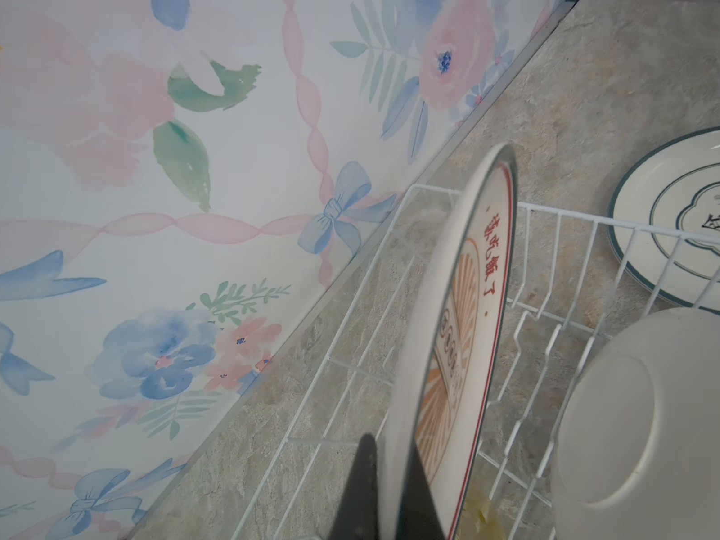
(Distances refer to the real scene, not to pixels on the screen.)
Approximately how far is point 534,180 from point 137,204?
0.459 metres

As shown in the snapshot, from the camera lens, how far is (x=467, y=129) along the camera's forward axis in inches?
18.56

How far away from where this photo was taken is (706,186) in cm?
27.4

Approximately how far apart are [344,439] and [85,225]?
0.357m

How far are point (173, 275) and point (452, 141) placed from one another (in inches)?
17.06

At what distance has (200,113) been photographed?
31.7cm

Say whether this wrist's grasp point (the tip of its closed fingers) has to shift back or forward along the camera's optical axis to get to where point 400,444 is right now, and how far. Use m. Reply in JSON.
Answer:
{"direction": "back", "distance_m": 0.026}

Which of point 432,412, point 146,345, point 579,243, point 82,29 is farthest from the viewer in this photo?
point 146,345

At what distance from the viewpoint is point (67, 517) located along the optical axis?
476 mm

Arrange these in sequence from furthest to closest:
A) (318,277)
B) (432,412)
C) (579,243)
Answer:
(318,277) → (579,243) → (432,412)

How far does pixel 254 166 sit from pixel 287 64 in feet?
0.355

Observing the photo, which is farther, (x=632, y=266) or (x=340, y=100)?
(x=340, y=100)

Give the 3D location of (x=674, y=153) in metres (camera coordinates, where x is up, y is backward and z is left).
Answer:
(0.111, -0.290, -0.322)

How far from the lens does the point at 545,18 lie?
48.4cm

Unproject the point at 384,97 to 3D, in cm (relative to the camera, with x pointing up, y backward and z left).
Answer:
(21.6, -41.0, -3.4)

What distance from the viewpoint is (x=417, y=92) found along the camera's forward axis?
17.01 inches

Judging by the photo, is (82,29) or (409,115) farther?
(409,115)

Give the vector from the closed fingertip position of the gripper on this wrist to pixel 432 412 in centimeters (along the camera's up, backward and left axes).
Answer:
(-0.5, -3.5, -2.6)

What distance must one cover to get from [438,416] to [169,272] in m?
0.362

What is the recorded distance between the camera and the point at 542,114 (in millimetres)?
406

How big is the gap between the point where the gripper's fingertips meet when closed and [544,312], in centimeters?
29.8

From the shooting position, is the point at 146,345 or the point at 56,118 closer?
the point at 56,118

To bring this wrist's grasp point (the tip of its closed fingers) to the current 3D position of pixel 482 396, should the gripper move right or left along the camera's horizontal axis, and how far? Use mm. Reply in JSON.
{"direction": "right", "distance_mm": 72}

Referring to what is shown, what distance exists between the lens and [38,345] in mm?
344

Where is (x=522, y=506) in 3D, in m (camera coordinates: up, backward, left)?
(-0.204, -0.265, -0.151)

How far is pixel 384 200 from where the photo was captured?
1.634 ft

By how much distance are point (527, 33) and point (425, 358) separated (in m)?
0.614
